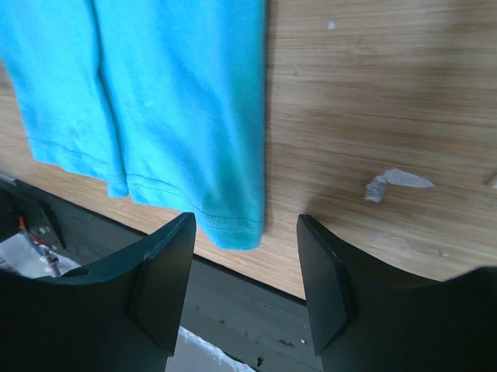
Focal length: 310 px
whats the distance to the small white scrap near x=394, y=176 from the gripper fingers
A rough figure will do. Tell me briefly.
About 7 cm from the small white scrap near x=394, y=176.

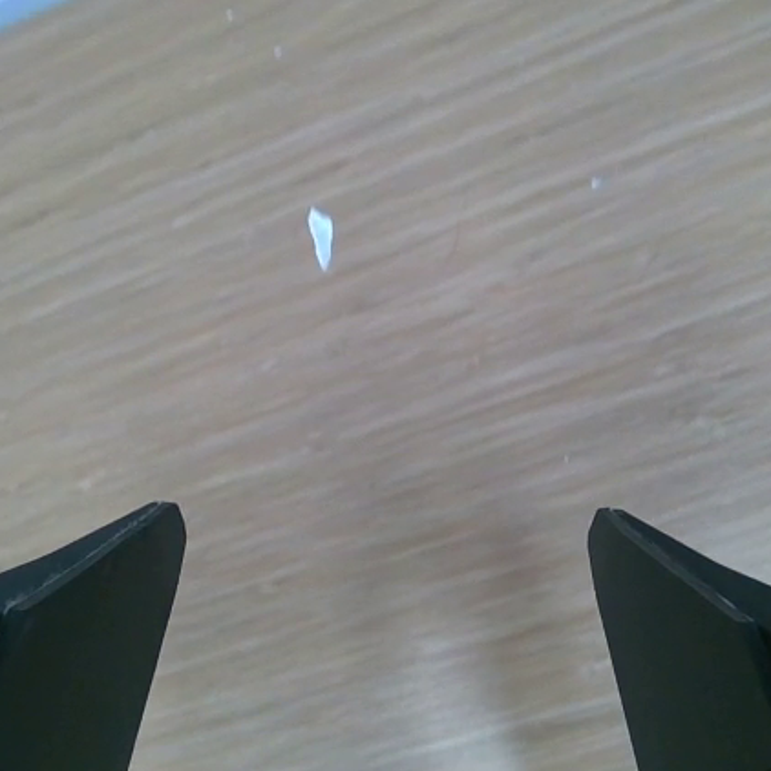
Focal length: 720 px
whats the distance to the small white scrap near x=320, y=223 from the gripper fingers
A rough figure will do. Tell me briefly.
About 20 cm from the small white scrap near x=320, y=223.

